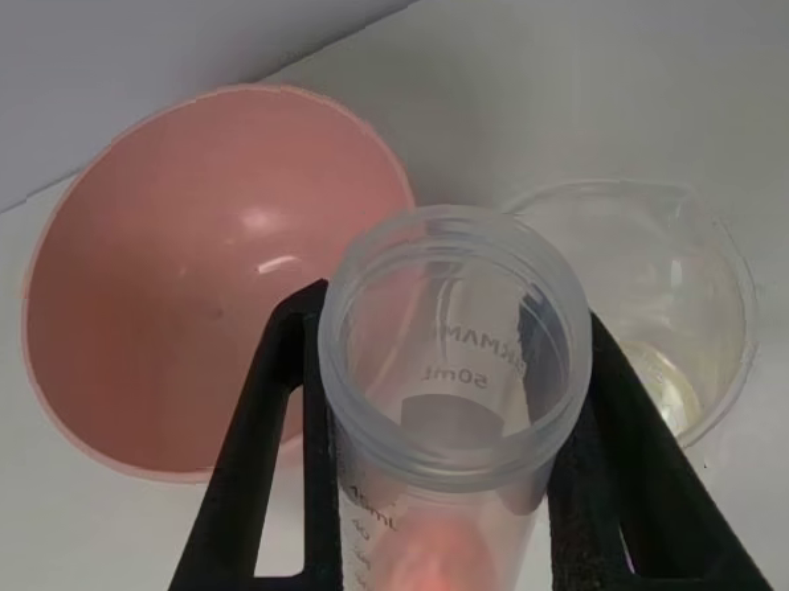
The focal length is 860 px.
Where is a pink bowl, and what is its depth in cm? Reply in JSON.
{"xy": [215, 210], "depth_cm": 36.5}
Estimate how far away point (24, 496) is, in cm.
38.8
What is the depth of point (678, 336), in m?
0.318
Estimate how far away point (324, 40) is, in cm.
41.9
